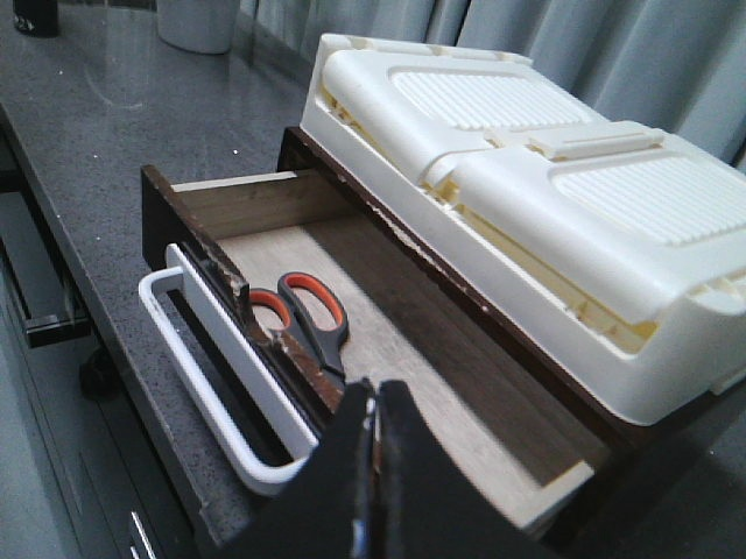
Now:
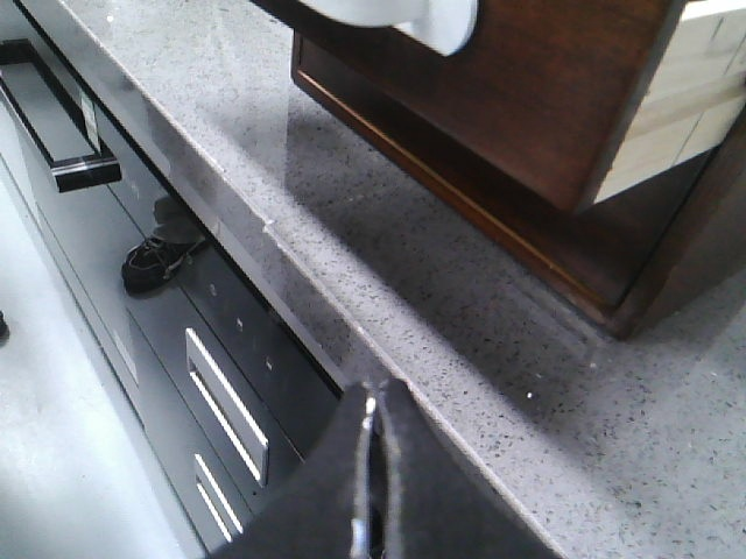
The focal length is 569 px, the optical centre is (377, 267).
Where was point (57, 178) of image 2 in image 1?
[30, 336]
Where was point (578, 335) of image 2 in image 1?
out of view
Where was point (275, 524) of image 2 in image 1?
on the gripper
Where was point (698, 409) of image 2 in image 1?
out of view
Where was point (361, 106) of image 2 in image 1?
hidden
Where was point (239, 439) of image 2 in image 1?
out of view
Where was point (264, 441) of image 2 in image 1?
out of view
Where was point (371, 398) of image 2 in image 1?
on the gripper
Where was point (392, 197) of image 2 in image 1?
hidden
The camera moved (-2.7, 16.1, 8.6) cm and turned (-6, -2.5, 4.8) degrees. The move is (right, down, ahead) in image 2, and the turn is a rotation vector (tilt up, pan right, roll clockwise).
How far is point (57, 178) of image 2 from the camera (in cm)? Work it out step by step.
Same point in image 1: (30, 336)
Lens distortion: small
With the camera's turn undone = (30, 336) rotated by (6, 2.5, -4.8) degrees = (71, 302)
Disparity in y = 302 - 178 = 124 px
Pixels from centre = 302 - 267 = 35 px
Depth = (focal length * move down - pixels from centre * move ahead) / disparity = (569 * 16.1 - 35 * 8.6) / 124 = (9160.9 - 301) / 124 = 8859.9 / 124 = 71.5 cm
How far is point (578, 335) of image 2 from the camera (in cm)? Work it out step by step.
Same point in image 1: out of view, so can't triangulate
Estimated depth: about 30.8 cm
